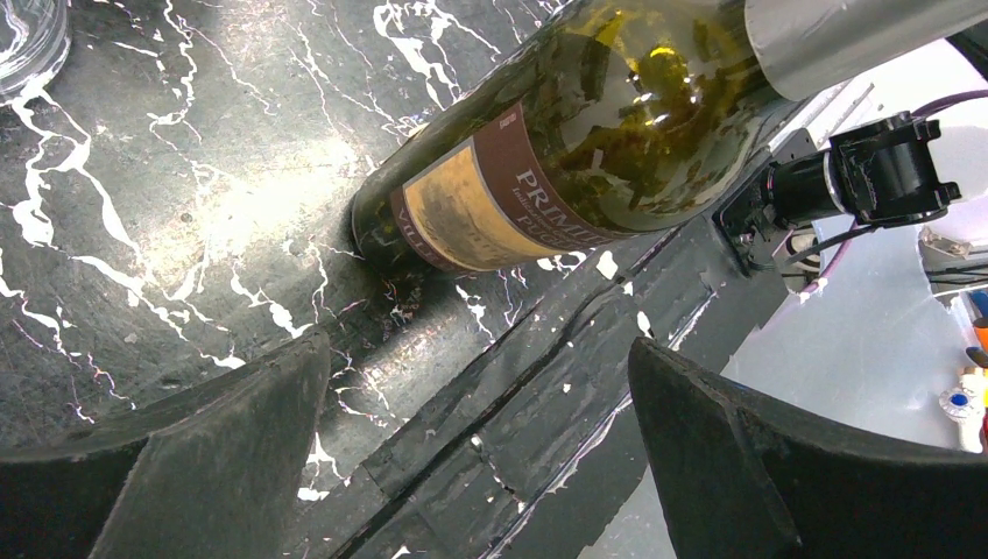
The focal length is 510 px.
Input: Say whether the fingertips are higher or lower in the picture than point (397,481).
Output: higher
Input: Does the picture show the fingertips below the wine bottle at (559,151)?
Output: yes
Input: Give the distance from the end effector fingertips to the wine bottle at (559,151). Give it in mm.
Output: 59 mm
